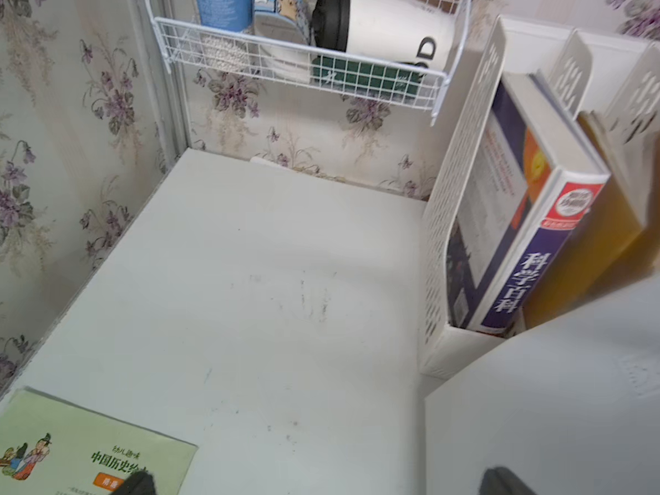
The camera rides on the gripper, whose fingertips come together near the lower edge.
- If the hand keeps moving straight where it points, how far until the fingertips are level with the green picture booklet @ (36, 493)? A rough figure will do.
- About 148 mm.
- distance left right from fingers to the green picture booklet @ (36, 493)? A rough figure will do.
- Left: 248 mm.
- To center the gripper's aim on the green picture booklet @ (36, 493), which vertical direction in the camera picture?
- Down.
